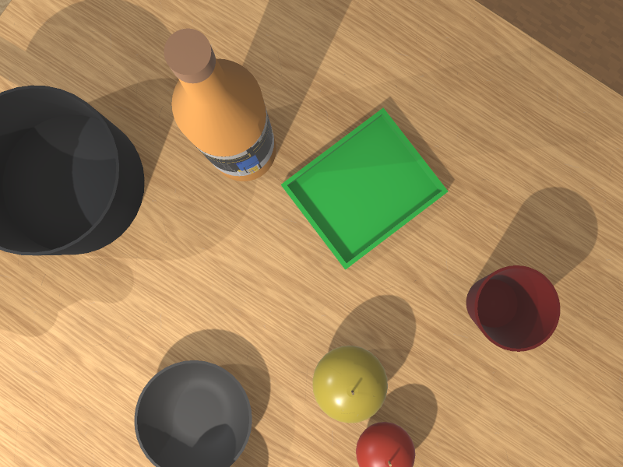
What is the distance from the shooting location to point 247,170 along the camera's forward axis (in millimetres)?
591

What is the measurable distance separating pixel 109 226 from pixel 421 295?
350 millimetres

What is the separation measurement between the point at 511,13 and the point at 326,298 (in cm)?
126.7

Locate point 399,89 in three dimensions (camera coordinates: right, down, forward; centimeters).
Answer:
(10.3, -16.8, 66.5)

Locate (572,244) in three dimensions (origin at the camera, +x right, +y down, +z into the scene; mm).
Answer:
(300, 13, 655)

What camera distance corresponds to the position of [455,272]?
25.71 inches

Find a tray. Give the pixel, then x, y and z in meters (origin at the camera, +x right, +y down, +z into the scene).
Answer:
(364, 188), at (0.060, -0.051, 0.655)

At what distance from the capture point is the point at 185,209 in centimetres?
65.7

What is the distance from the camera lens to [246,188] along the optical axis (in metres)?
0.658

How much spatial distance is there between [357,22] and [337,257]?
0.277m

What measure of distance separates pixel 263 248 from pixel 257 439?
8.47 inches

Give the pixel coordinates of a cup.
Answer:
(515, 307)

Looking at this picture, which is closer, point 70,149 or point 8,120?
point 8,120

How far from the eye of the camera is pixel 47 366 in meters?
0.646

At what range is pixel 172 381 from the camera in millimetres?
634

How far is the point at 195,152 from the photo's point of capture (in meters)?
0.660

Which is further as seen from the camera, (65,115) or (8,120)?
(65,115)

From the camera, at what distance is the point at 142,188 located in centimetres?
64.9
